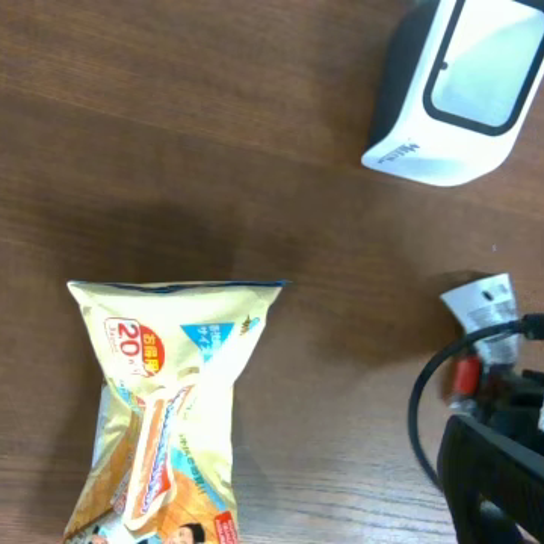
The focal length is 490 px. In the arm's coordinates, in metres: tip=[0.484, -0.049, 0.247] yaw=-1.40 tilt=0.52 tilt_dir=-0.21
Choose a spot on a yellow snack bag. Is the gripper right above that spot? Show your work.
Yellow snack bag: at (176, 331)
Where the gripper would land: (132, 340)
Error right in the image ≈ 0.025 m
Error up in the image ≈ 0.005 m
Image right, in the arm's axes = (cos(yaw), sin(yaw)) = (cos(-1.40), sin(-1.40)) = (0.170, -0.985)
Image up, in the arm's axes = (-sin(yaw), cos(yaw)) = (0.985, 0.170)
Move = error right · image right + error up · image up = 0.025 · (0.170, -0.985) + 0.005 · (0.985, 0.170) = (0.009, -0.024) m
Target = tip + move = (0.484, -0.049) + (0.009, -0.024) = (0.493, -0.073) m
Length of the move = √(0.009² + (-0.024)²) = 0.026 m
Lined up (within 0.02 m)? 0.026 ≥ 0.02, so no
